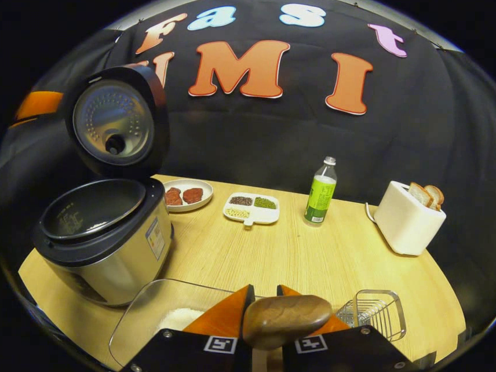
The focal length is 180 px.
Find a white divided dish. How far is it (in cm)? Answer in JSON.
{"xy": [251, 208], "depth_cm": 55.0}
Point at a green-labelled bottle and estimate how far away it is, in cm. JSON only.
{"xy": [320, 192], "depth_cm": 45.7}
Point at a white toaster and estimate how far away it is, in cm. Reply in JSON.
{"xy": [404, 220], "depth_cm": 37.4}
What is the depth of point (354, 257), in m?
0.393
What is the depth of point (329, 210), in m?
0.613
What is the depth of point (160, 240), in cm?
25.2
